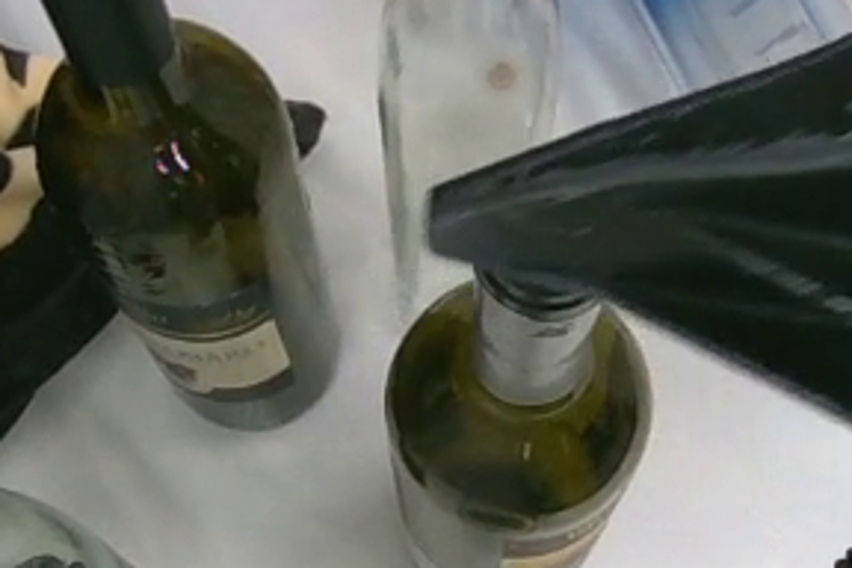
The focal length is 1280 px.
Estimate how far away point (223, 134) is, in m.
0.357
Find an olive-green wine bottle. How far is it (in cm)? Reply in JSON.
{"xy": [516, 374], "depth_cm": 29.7}
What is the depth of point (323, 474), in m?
0.532
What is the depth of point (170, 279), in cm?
38.4
